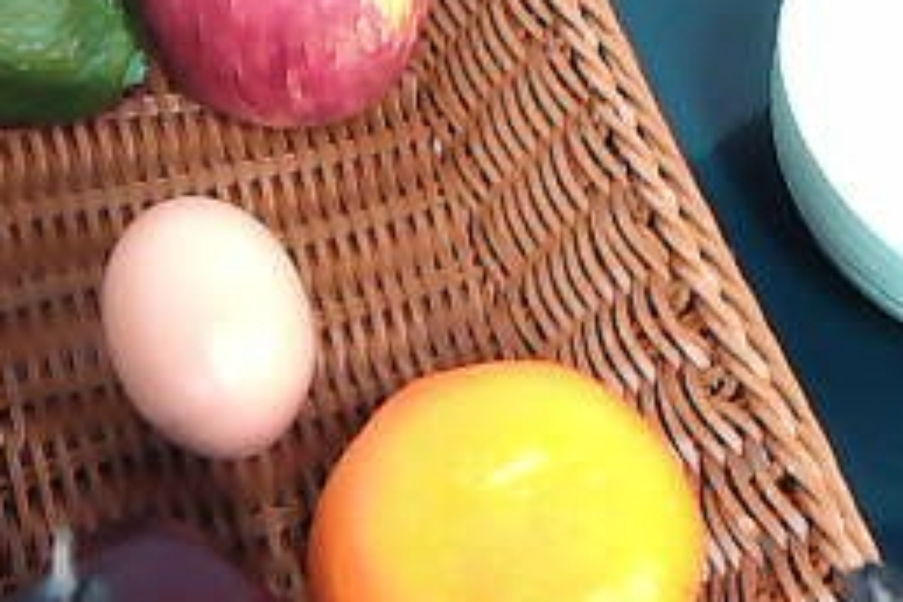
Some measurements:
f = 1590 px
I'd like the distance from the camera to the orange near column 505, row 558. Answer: 292 mm
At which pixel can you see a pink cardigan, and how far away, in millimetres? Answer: This image doesn't seem to have a pink cardigan in it.
